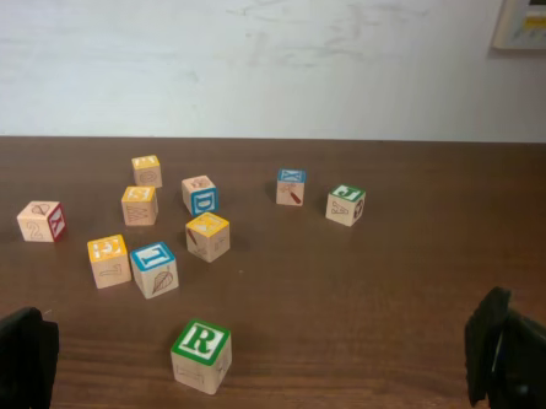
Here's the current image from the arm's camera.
Does a band rising from the image's bottom edge touch the cube at [205, 229] before it touches the block at [203, 345]? no
If you read the image row by row starting at the top edge, which of the block at [203, 345] or the cube at [205, 229] comes up first? the cube
